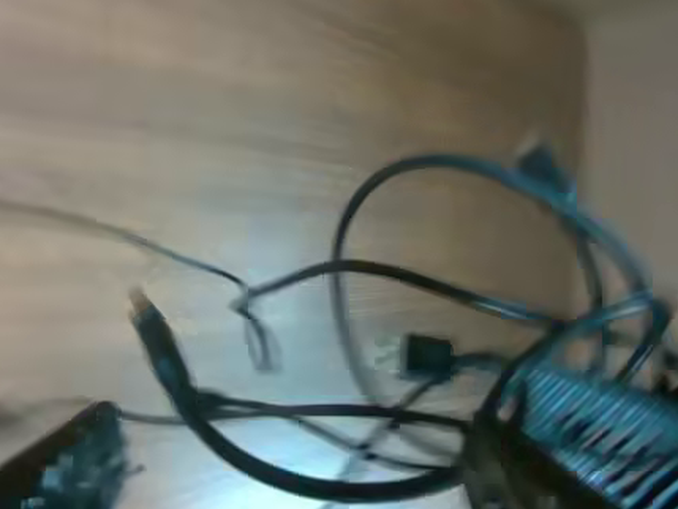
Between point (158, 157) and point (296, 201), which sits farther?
point (296, 201)

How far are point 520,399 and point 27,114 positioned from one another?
32.6 centimetres

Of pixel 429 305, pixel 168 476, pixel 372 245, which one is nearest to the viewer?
pixel 168 476

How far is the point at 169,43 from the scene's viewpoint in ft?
1.223

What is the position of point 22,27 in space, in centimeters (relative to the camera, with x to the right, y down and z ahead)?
(-20.1, -14.5, 30.8)

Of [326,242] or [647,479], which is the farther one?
[326,242]

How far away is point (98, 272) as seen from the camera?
34.6 cm

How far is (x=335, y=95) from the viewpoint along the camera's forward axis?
481 millimetres

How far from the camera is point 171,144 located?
377mm

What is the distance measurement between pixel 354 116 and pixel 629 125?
47.0cm

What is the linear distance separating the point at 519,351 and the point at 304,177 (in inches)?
16.64

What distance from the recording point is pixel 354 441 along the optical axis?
20.40 inches

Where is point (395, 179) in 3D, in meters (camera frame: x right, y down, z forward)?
(0.058, -0.078, 0.540)

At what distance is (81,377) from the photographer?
0.342m

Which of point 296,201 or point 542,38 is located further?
point 542,38

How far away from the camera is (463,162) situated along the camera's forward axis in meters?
0.614

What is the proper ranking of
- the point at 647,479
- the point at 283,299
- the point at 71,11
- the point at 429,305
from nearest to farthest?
the point at 647,479 → the point at 71,11 → the point at 283,299 → the point at 429,305

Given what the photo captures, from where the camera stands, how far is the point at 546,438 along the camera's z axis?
6.21 inches

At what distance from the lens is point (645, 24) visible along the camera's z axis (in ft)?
2.387

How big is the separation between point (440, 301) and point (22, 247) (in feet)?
1.408

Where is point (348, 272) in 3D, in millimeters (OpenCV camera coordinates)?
(8, 18, 502)

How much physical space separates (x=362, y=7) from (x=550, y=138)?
0.378m

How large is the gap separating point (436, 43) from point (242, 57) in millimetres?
257
